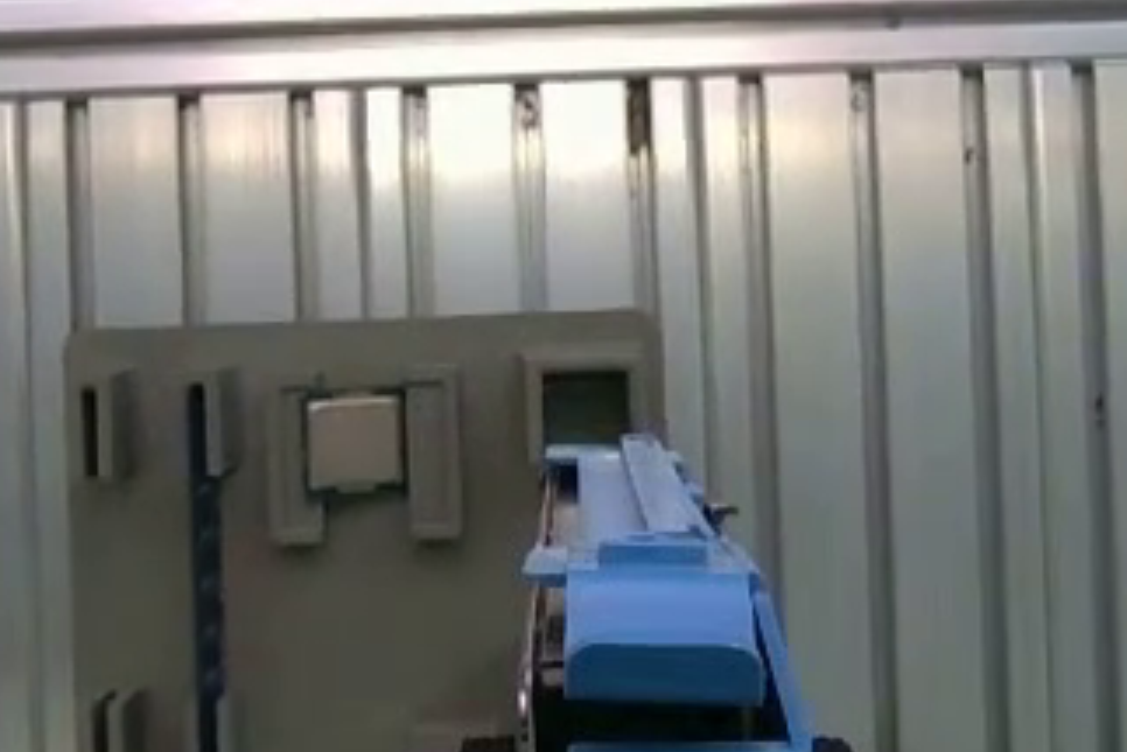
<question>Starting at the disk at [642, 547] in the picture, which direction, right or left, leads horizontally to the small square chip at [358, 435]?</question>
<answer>Left.</answer>
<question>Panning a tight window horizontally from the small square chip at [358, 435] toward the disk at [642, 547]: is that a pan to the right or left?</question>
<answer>Right.</answer>
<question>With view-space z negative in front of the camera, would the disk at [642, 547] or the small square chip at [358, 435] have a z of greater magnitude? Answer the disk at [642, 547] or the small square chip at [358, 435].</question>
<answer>The small square chip.</answer>
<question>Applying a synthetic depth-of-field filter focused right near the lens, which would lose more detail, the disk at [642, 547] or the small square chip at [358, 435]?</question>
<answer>The small square chip.</answer>
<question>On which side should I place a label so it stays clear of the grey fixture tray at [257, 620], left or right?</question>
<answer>Right.</answer>
